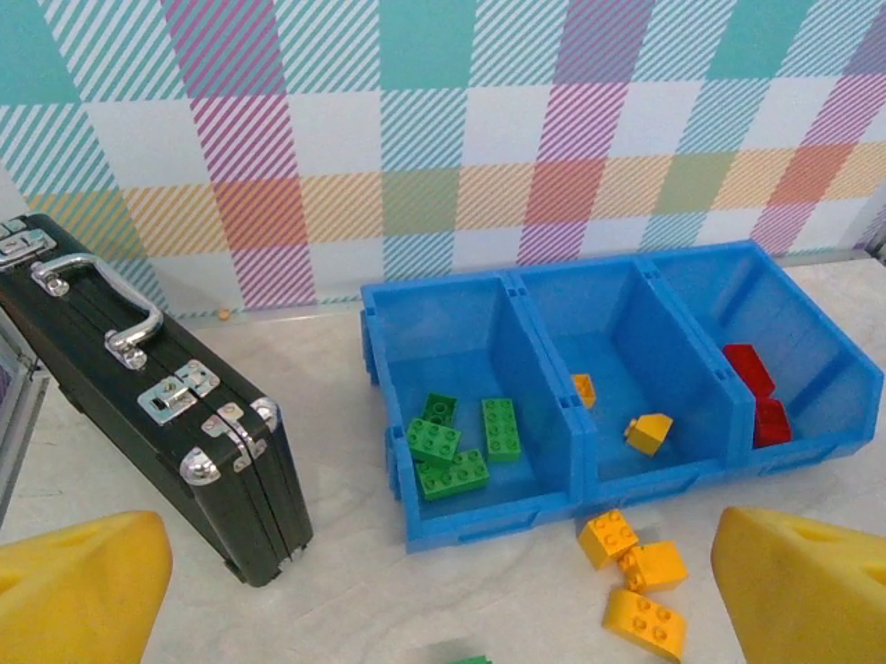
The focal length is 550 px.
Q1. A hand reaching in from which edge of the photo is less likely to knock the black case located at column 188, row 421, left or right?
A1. right

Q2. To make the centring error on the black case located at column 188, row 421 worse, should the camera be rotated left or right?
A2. right

